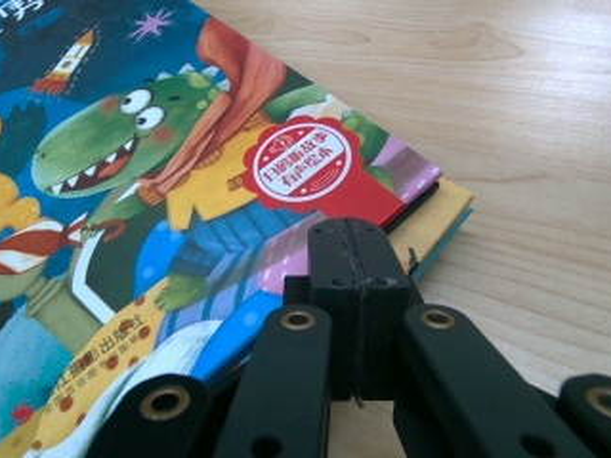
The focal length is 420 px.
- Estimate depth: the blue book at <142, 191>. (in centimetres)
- approx. 12.2 cm
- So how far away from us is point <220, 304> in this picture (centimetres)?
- approx. 9.2 cm
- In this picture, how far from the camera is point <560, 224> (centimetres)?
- approx. 13.2 cm
